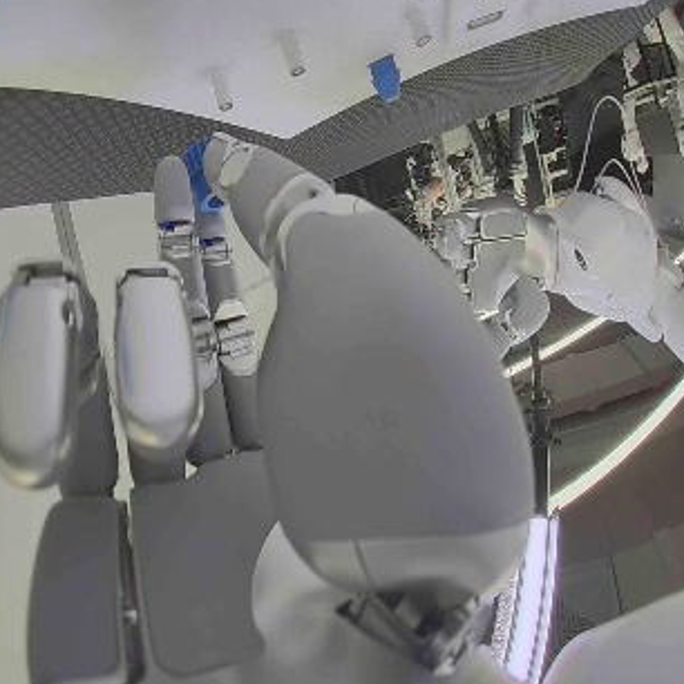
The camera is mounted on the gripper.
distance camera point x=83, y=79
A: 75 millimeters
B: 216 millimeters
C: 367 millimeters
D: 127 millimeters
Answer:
A
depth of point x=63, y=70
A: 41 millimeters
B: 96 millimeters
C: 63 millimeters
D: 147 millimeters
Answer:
C
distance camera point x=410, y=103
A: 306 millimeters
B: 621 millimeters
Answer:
A
